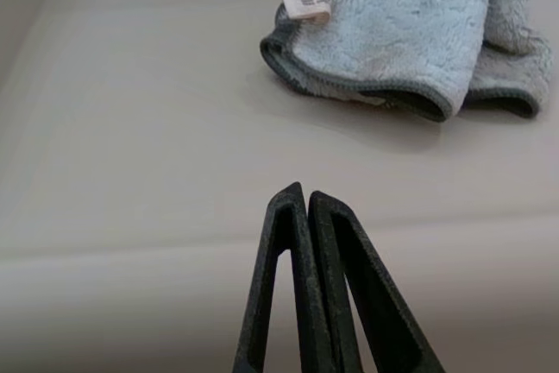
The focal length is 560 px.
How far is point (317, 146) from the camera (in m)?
0.26
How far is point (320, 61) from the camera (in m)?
0.27
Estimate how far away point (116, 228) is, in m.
0.23
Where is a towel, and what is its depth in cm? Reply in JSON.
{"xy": [424, 47], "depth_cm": 25.8}
